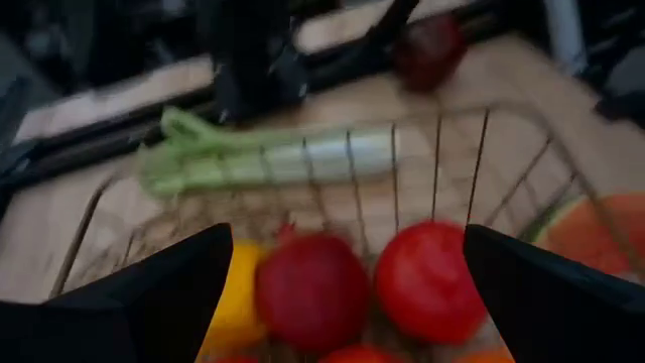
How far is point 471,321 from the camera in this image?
0.196 meters

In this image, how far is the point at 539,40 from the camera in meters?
0.421

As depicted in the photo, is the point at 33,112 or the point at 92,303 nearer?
the point at 92,303

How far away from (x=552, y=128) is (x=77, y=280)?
51.9 centimetres

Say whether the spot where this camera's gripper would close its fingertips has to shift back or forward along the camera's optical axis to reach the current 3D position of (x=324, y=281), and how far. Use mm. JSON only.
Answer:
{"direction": "forward", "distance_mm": 95}

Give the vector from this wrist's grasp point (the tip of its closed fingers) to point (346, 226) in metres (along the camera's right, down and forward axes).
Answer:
(0.010, 0.021, 0.206)

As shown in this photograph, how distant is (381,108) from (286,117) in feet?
0.399

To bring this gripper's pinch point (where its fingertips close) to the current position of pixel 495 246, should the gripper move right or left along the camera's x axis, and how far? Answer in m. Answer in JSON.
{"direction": "right", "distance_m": 0.038}

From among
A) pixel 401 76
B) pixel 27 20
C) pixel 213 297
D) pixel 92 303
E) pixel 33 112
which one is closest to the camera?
pixel 92 303

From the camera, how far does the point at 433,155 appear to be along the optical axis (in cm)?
35.2

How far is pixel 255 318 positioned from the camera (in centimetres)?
21.1

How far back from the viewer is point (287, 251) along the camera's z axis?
0.718ft

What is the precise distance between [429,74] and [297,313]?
0.312m

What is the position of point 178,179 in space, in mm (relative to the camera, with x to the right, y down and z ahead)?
(-166, -5, 369)

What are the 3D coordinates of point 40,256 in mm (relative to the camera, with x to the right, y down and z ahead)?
(-321, 81, 364)

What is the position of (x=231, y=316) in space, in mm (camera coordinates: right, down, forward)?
(-59, 83, 205)

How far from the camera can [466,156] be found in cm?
34.4

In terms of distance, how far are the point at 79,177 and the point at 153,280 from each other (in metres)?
0.468

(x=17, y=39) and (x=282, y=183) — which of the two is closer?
(x=17, y=39)

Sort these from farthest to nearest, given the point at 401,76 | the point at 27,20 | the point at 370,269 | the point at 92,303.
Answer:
the point at 401,76 → the point at 370,269 → the point at 27,20 → the point at 92,303

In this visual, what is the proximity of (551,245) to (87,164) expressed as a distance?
536 mm

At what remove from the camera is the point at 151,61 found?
0.206 meters

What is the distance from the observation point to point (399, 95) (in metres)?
0.416

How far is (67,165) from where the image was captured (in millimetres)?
431

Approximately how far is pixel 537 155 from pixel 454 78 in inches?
5.80

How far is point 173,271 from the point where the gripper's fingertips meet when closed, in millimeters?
58

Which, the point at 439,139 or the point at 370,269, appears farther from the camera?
the point at 439,139
